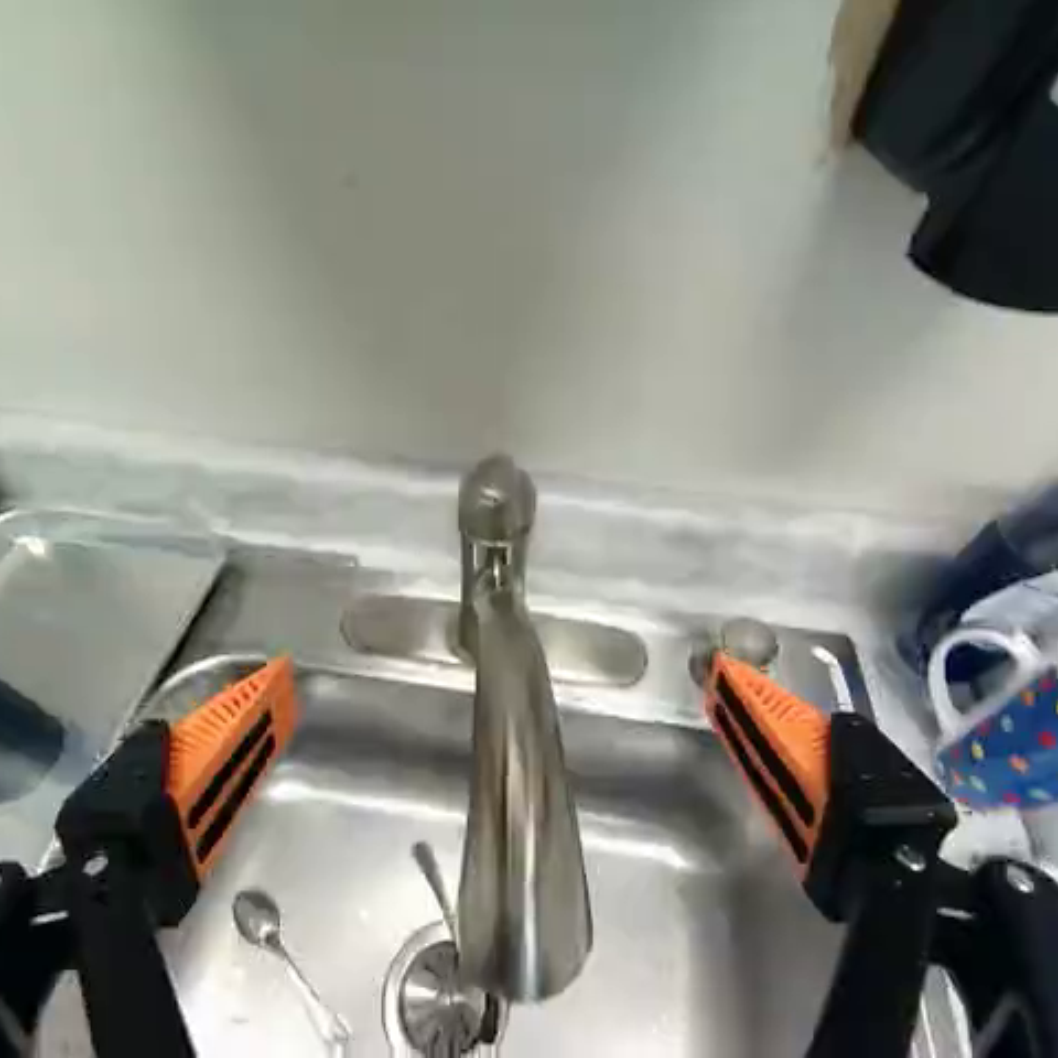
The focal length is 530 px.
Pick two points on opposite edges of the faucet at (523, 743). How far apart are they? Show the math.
Real size ≈ 23.1 cm
Opposite edges: (523, 472), (523, 1001)
Size in the image = 1001 - 472 = 529 px
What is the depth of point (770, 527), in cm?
42.3
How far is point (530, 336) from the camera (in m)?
0.347
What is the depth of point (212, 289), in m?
0.353
